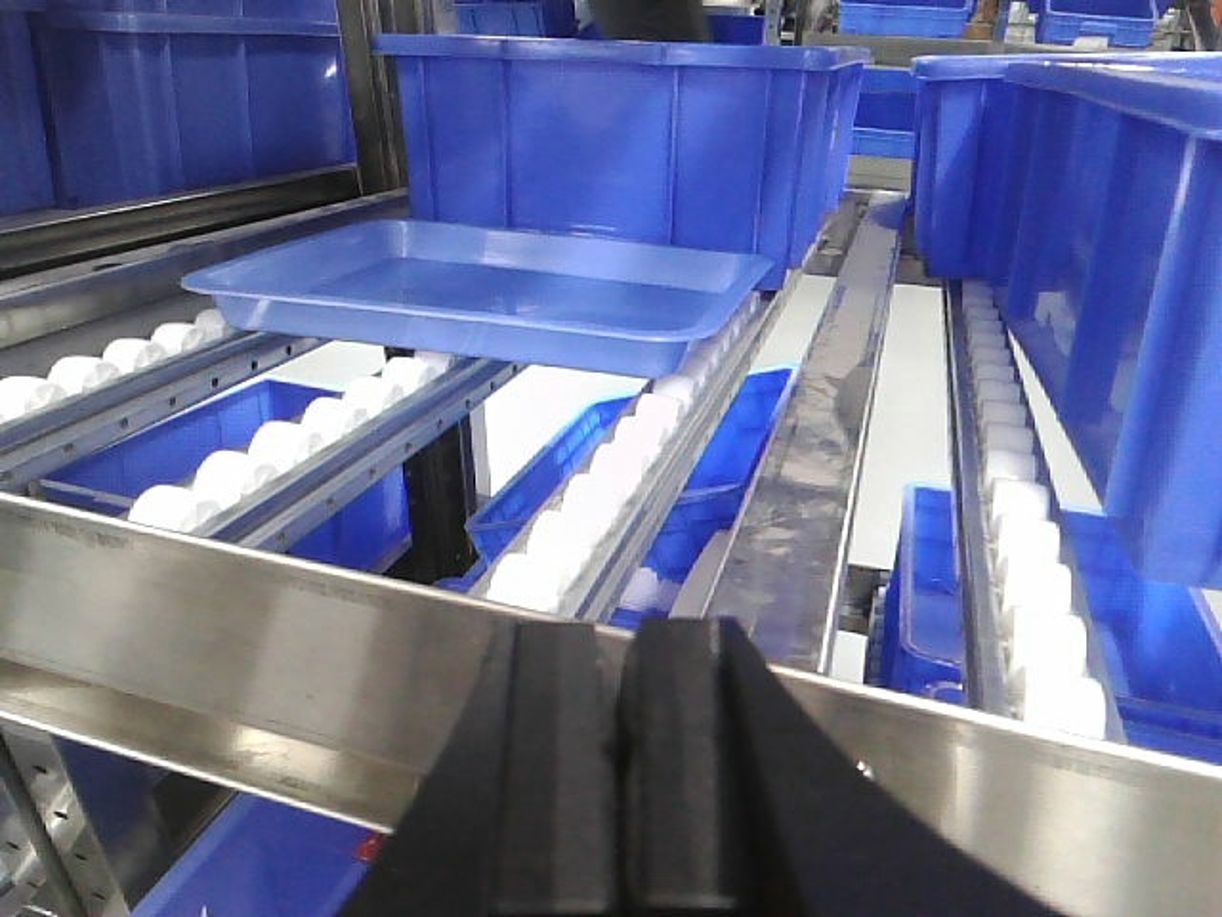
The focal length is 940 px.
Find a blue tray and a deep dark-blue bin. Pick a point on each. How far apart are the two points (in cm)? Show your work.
Blue tray: pixel (480, 291), depth ≈ 68.0 cm
Deep dark-blue bin: pixel (611, 144), depth ≈ 74.8 cm
Gap in the image plane ≈ 15.8 cm
Depth gap = 74.8 - 68.0 = 6.8 cm
Total distance = sqrt(gap in the image plane^2 + depth gap^2) = sqrt(15.8^2 + 6.8^2) = 17.2 cm
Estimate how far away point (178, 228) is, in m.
0.775
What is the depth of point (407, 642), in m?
0.293
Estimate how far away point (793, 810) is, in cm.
7.5
